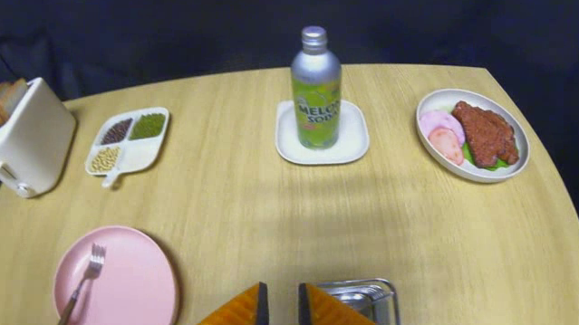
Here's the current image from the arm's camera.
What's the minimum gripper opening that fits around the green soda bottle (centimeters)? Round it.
~6 centimeters
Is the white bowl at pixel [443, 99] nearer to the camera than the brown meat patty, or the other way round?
the brown meat patty
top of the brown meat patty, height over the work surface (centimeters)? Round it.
~4 centimeters
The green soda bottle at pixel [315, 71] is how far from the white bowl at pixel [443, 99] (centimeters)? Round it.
~28 centimeters
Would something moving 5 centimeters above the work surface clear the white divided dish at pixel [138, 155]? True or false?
true
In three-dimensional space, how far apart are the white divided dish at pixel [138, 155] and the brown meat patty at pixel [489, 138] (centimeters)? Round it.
~57 centimeters
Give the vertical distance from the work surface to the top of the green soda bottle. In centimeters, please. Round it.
~20 centimeters
